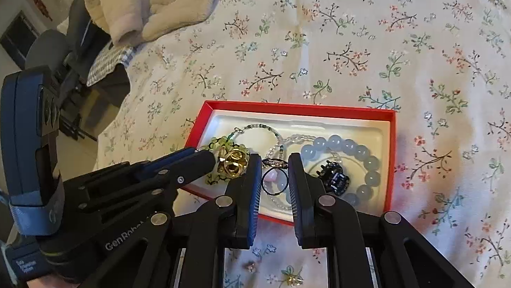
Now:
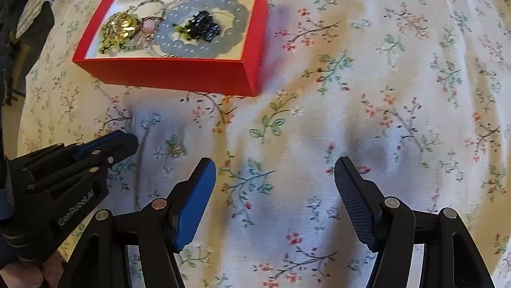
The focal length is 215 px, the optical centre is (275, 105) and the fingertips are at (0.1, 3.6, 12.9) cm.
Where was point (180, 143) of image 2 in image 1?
[297, 274]
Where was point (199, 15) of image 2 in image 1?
[329, 168]
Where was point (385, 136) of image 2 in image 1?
[478, 261]
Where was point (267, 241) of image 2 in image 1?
out of view
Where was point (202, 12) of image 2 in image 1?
[332, 164]
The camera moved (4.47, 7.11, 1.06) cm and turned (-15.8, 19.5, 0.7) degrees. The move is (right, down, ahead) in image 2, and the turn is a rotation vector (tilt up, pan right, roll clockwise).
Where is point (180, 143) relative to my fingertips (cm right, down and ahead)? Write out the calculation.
Same point in image 1: (297, 274)
Lens distortion: too large to triangulate
Depth ≈ 16.5 cm
Right of the camera ≈ -8.0 cm
Down from the camera ≈ 3.2 cm
From the fingertips = (right, down, depth) - fingertips = (-8.0, 3.2, 16.5) - (0.1, 3.6, 12.9) = (-8.1, -0.4, 3.6) cm
Between the fingers? no
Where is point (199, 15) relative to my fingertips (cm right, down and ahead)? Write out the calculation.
Same point in image 1: (329, 168)
Lens distortion: too large to triangulate
Depth ≈ 14.8 cm
Right of the camera ≈ -5.9 cm
Down from the camera ≈ -6.9 cm
From the fingertips = (right, down, depth) - fingertips = (-5.9, -6.9, 14.8) - (0.1, 3.6, 12.9) = (-6.0, -10.5, 1.9) cm
Between the fingers? no
